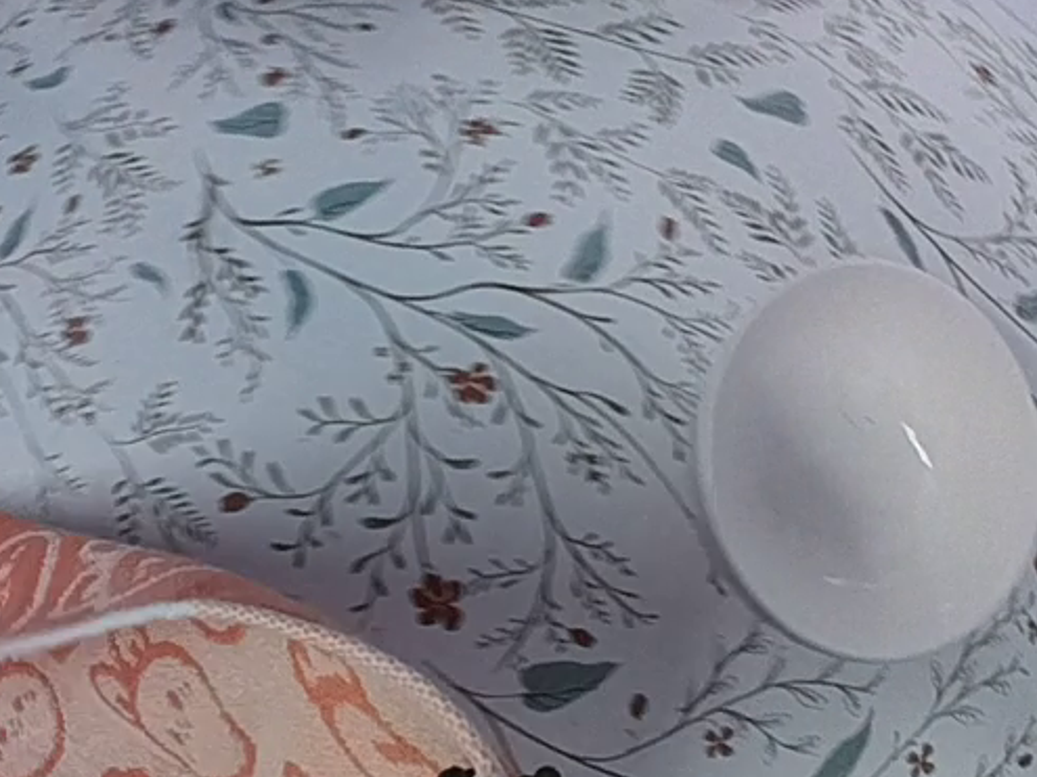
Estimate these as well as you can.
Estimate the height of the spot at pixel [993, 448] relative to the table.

53 millimeters.

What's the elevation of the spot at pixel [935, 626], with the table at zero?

61 millimeters.

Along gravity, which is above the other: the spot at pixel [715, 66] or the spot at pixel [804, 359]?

The spot at pixel [804, 359].

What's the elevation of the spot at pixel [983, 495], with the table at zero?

49 millimeters.

